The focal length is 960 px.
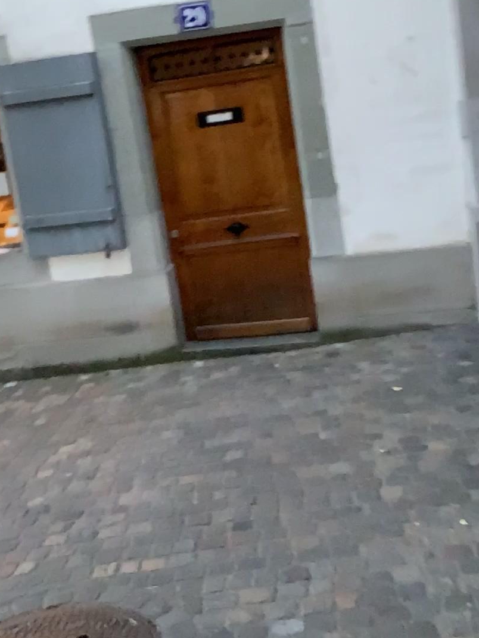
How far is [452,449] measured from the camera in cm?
394

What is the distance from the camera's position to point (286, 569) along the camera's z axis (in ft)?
10.5

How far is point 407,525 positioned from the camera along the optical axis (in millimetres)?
3349

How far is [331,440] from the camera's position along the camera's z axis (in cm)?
428

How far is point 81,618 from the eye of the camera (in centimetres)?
315

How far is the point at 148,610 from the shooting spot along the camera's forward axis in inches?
123

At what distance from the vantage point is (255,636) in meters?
2.85

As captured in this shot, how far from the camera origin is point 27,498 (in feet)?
13.9
